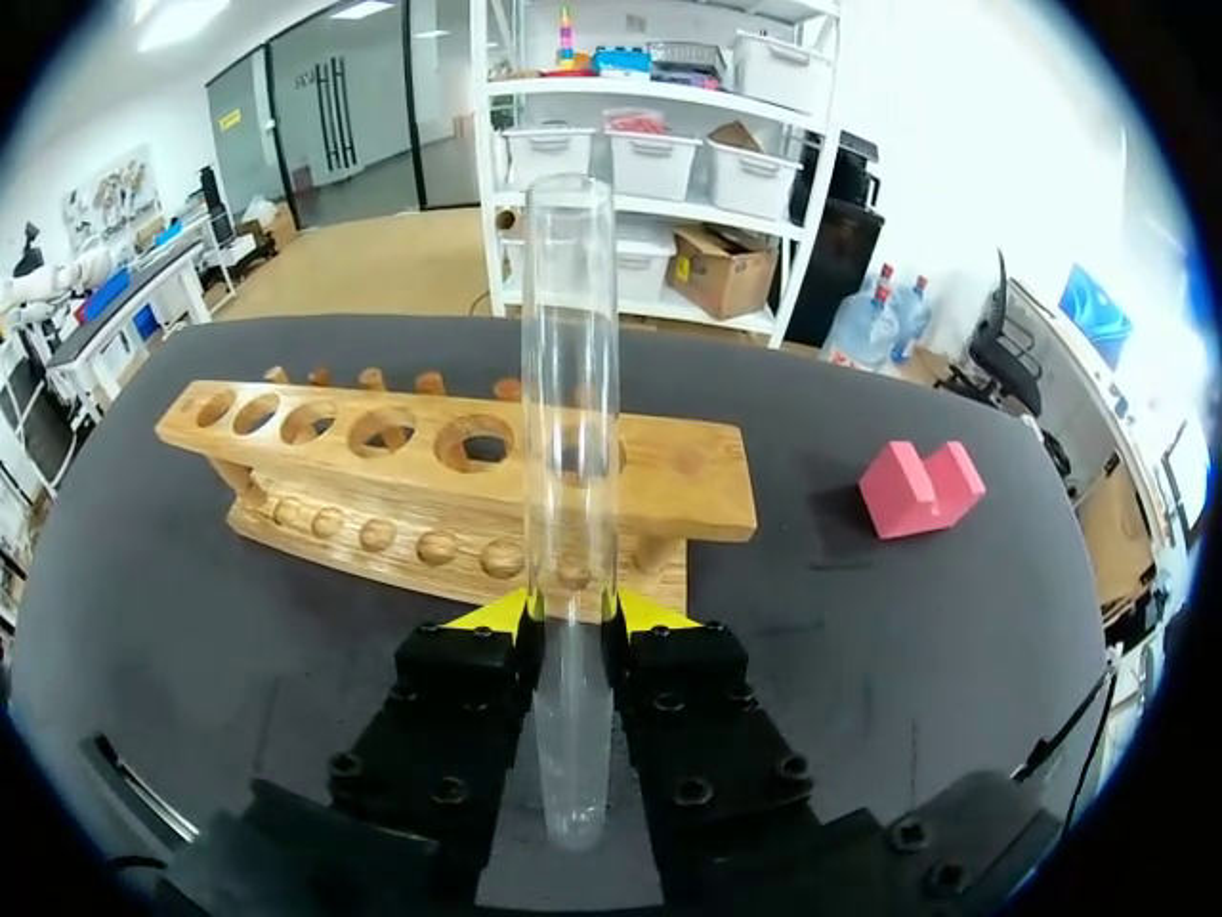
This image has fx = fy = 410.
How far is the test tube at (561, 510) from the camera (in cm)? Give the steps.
True size: about 2.0 cm
Opposite edges: (527, 511), (615, 509)
Size in pixels = sqrt((615 - 527)^2 + (511 - 509)^2) = 88 px
Depth = focal length * true size / size in pixels = 410 * 2.0 / 88 = 9.3 cm
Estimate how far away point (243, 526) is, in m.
0.157
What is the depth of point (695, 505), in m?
0.093
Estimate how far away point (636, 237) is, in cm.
132.7
